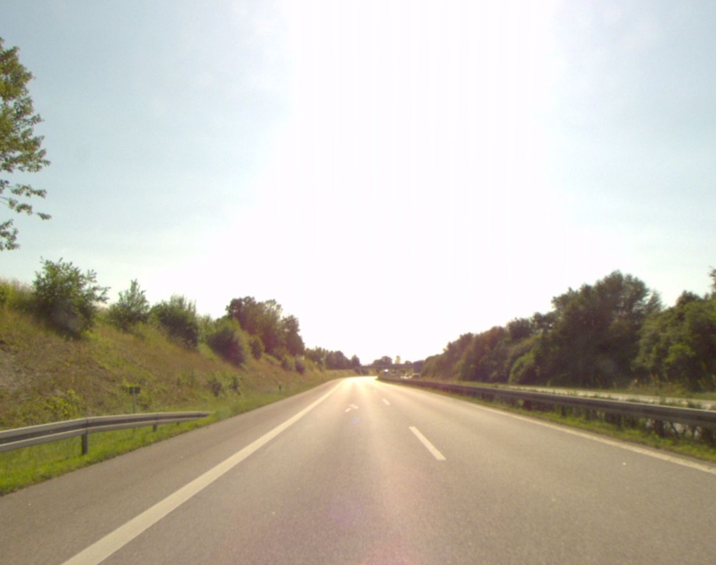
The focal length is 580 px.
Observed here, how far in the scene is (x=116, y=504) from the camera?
725 cm

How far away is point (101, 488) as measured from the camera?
8.40 metres

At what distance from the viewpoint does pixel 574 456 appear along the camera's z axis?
418 inches

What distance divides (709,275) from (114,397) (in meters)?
37.1

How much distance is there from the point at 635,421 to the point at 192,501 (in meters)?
9.46

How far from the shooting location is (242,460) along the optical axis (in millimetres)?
10961

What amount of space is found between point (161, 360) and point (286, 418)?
16476mm

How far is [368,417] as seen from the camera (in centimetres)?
2077

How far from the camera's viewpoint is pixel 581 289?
61.8 meters

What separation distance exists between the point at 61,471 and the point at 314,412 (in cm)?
1438

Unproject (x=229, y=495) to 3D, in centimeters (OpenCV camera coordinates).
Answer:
(-179, 297, 773)

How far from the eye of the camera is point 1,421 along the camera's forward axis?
14.3m

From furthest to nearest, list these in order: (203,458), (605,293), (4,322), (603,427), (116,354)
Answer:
(605,293) > (116,354) > (4,322) > (603,427) > (203,458)

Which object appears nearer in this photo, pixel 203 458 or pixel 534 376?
pixel 203 458

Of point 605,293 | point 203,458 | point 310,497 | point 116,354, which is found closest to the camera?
point 310,497

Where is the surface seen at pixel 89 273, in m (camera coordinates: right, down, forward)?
(-13.37, -0.25, 29.47)

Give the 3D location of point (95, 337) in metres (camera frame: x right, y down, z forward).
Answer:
(-13.08, 2.86, 29.00)

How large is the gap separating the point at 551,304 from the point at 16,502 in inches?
2628

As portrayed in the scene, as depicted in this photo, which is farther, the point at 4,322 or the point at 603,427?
the point at 4,322

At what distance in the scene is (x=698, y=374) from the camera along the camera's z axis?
4055 cm

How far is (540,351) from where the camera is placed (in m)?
70.4

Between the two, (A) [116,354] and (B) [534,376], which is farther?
(B) [534,376]

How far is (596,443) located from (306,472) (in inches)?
265
